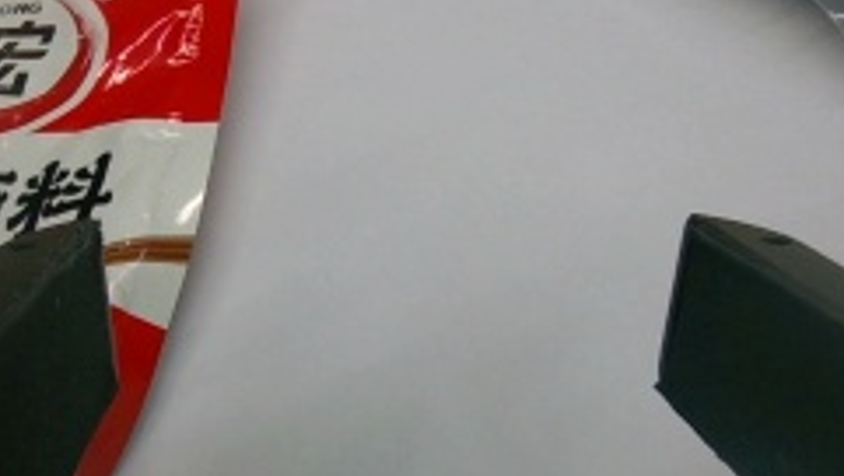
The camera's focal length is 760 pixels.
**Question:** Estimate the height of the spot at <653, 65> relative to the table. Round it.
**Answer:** Its height is 0 cm.

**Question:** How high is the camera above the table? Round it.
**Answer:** It's 15 cm up.

